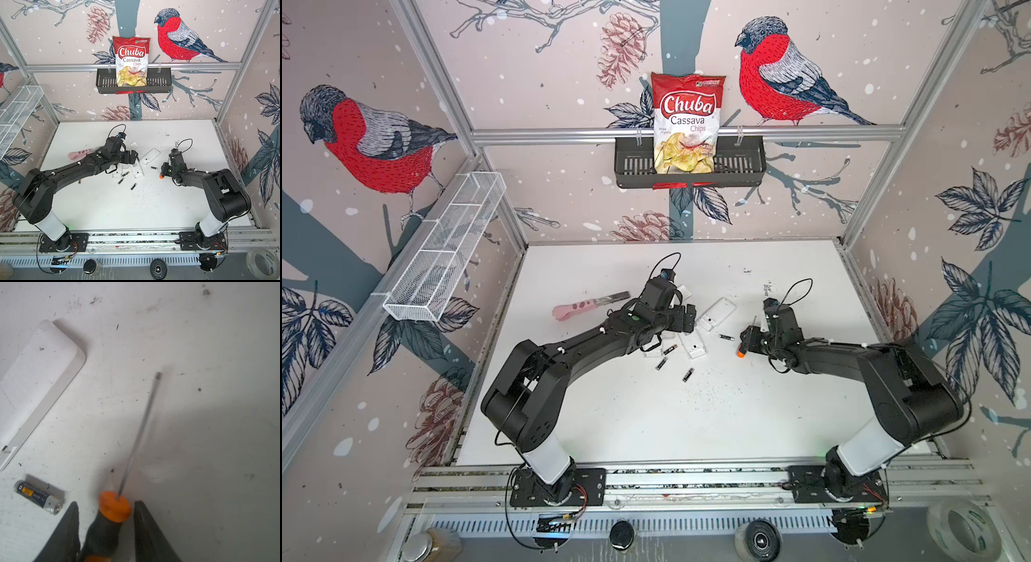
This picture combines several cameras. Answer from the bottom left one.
From the lens, the screwdriver seen at (101, 529) is about 8 centimeters away.
From the lens, the surface at (194, 445) is about 10 centimeters away.
The surface at (68, 546) sits 7 centimeters from the camera.
